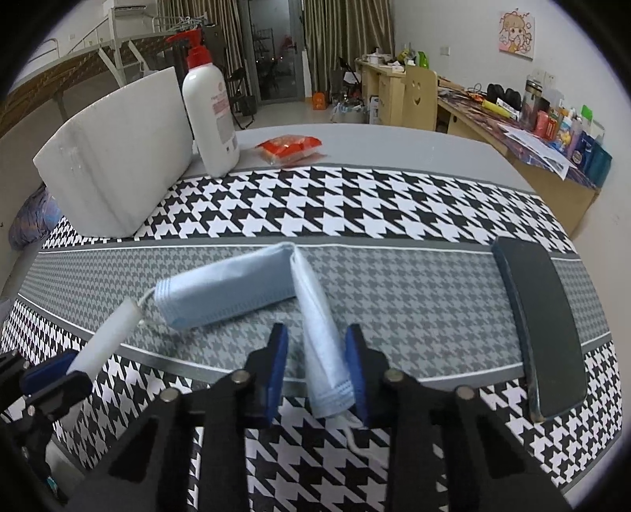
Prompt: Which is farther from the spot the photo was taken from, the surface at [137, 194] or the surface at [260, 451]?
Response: As for the surface at [137, 194] and the surface at [260, 451], the farther away is the surface at [137, 194].

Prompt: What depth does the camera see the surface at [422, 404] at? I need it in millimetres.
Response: The surface at [422, 404] appears at a camera distance of 62mm.

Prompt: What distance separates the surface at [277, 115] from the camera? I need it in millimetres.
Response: The camera sees the surface at [277, 115] at a depth of 2673mm.

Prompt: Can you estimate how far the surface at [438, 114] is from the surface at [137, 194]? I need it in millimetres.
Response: A string stretched from the surface at [137, 194] to the surface at [438, 114] would measure 985mm.

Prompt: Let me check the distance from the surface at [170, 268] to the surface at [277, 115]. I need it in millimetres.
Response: The surface at [170, 268] and the surface at [277, 115] are 3213mm apart.

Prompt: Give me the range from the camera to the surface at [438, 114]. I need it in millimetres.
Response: The camera sees the surface at [438, 114] at a depth of 707mm.

